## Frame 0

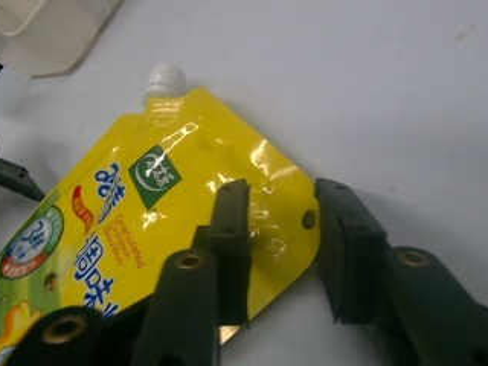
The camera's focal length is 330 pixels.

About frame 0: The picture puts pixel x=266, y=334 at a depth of 10.4 cm.
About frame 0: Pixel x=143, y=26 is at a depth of 27.0 cm.
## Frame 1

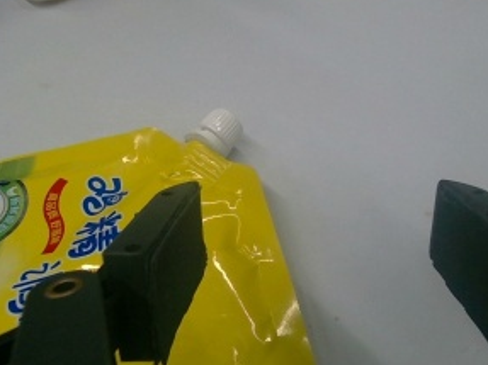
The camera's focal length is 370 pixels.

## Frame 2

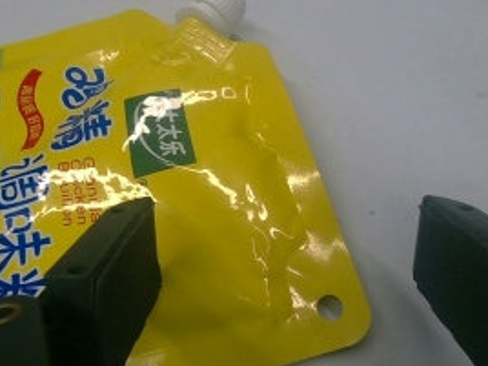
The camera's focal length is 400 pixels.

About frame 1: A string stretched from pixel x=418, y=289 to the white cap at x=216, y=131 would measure 11.1 cm.
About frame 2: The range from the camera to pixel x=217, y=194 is 11.3 cm.
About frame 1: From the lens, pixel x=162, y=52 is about 26.4 cm away.
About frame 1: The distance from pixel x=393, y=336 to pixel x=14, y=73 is 28.1 cm.
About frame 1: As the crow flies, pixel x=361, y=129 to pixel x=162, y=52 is 15.2 cm.
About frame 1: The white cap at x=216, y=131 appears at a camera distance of 17.5 cm.
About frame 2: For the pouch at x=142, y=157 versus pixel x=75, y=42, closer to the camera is the pouch at x=142, y=157.
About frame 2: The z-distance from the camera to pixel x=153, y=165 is 11.9 cm.
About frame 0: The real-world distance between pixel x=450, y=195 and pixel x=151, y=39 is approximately 23.3 cm.
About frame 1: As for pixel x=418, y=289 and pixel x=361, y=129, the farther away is pixel x=361, y=129.
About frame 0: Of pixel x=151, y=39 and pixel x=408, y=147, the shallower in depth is pixel x=408, y=147.
